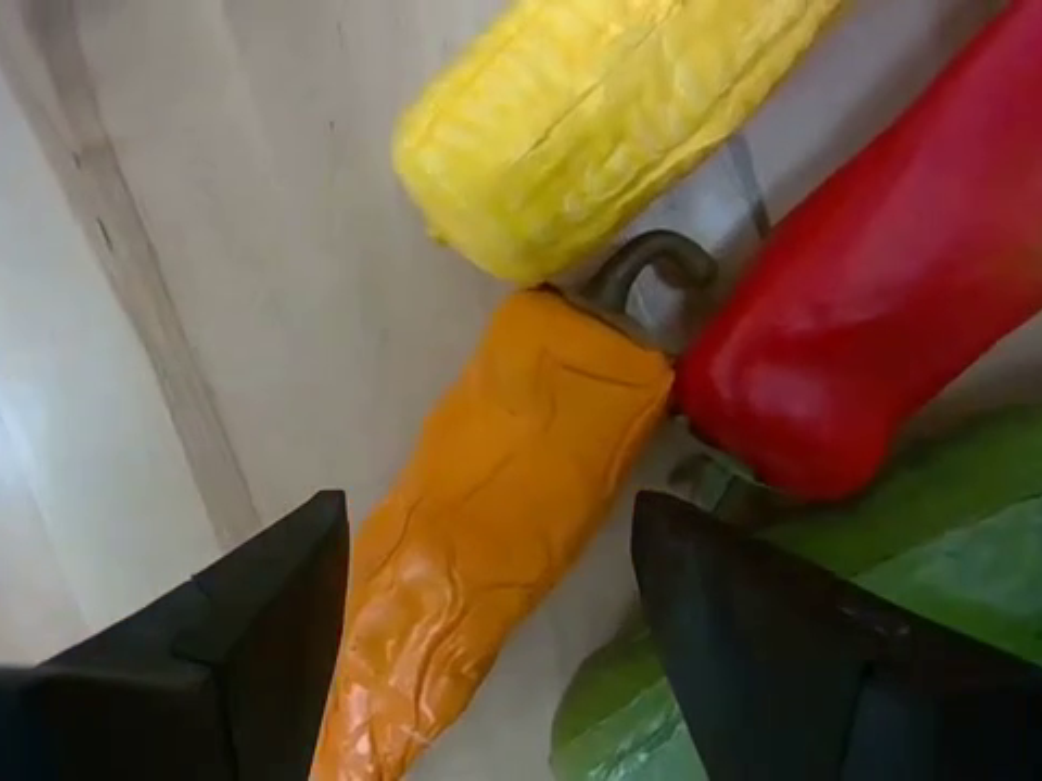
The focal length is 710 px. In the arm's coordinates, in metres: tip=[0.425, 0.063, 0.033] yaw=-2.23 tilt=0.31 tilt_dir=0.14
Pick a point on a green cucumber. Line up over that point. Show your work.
Green cucumber: pixel (999, 560)
Spot straight below the gripper: (501, 503)
Gap right in the image ≈ 0.074 m
Gap up in the image ≈ -0.004 m
Image right, in the arm's axes = (cos(yaw), sin(yaw)) = (cos(-2.23), sin(-2.23)) = (-0.612, -0.790)
Image up, in the arm's axes = (-sin(yaw), cos(yaw)) = (0.790, -0.612)
Move = gap right × image right + gap up × image up = 0.074 × (-0.612, -0.790) + (-0.004) × (0.790, -0.612) = (-0.048, -0.056) m
New position = tip + move = (0.425, 0.063) + (-0.048, -0.056) = (0.377, 0.007) m
Length of the move = √((-0.048)² + (-0.056)²) = 0.074 m
Lined up before moving (within 0.02 m)? 0.074 ≥ 0.02, so no
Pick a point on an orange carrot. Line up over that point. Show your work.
Orange carrot: pixel (476, 510)
Spot straight below the gripper: (501, 503)
Gap right in the image ≈ -0.004 m
Gap up in the image ≈ -0.002 m
Image right, in the arm's axes = (cos(yaw), sin(yaw)) = (cos(-2.23), sin(-2.23)) = (-0.612, -0.790)
Image up, in the arm's axes = (-sin(yaw), cos(yaw)) = (0.790, -0.612)
Move = gap right × image right + gap up × image up = -0.004 × (-0.612, -0.790) + (-0.002) × (0.790, -0.612) = (0.001, 0.004) m
New position = tip + move = (0.425, 0.063) + (0.001, 0.004) = (0.426, 0.067) m
Length of the move = √(0.001² + 0.004²) = 0.004 m
Lined up before moving (within 0.02 m)? 0.004 < 0.02, so yes
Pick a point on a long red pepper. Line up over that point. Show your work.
Long red pepper: pixel (904, 248)
Spot straight below the gripper: (501, 503)
Gap right in the image ≈ 0.057 m
Gap up in the image ≈ 0.041 m
Image right, in the arm's axes = (cos(yaw), sin(yaw)) = (cos(-2.23), sin(-2.23)) = (-0.612, -0.790)
Image up, in the arm's axes = (-sin(yaw), cos(yaw)) = (0.790, -0.612)
Move = gap right × image right + gap up × image up = 0.057 × (-0.612, -0.790) + 0.041 × (0.790, -0.612) = (-0.002, -0.070) m
New position = tip + move = (0.425, 0.063) + (-0.002, -0.070) = (0.423, -0.007) m
Length of the move = √((-0.002)² + (-0.070)²) = 0.070 m
Lined up before moving (within 0.02 m)? 0.070 ≥ 0.02, so no
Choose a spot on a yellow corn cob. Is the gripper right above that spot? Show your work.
Yellow corn cob: pixel (600, 109)
Spot straight below the gripper: (501, 503)
Gap right in the image ≈ 0.015 m
Gap up in the image ≈ 0.060 m
Image right, in the arm's axes = (cos(yaw), sin(yaw)) = (cos(-2.23), sin(-2.23)) = (-0.612, -0.790)
Image up, in the arm's axes = (-sin(yaw), cos(yaw)) = (0.790, -0.612)
Move = gap right × image right + gap up × image up = 0.015 × (-0.612, -0.790) + 0.060 × (0.790, -0.612) = (0.038, -0.049) m
New position = tip + move = (0.425, 0.063) + (0.038, -0.049) = (0.463, 0.014) m
Length of the move = √(0.038² + (-0.049)²) = 0.062 m
Lined up (within 0.02 m)? 0.062 ≥ 0.02, so no
